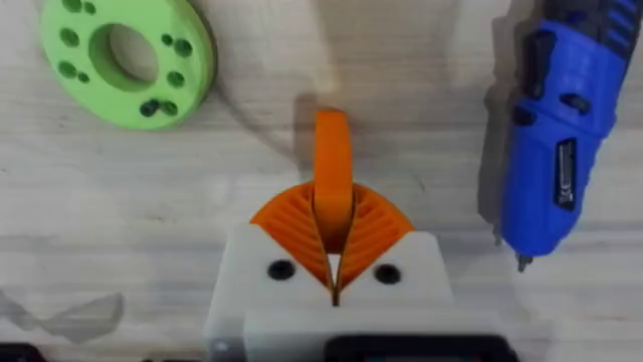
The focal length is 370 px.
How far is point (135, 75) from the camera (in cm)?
22.5
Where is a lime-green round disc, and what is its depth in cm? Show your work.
Pixel: (142, 105)
Endpoints: (51, 64), (215, 64)
Size in the image = 215 − 51 = 164 px
Actual size ≈ 8.9 cm
Depth = focal length × actual size ÷ size in the image = 370 × 8.9 ÷ 164 = 20.1 cm
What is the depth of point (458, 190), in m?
0.27
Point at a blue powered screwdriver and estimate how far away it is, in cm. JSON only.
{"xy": [579, 46], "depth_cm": 17.7}
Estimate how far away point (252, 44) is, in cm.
21.5
